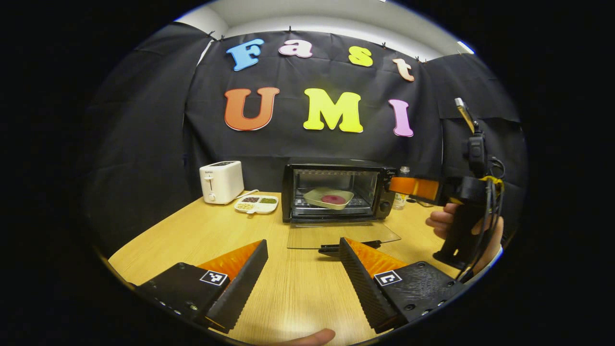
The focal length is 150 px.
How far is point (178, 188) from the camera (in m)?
0.62
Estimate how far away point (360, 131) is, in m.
0.76
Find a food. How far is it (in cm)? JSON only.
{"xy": [329, 198], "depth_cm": 46.7}
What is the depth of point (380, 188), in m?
0.40
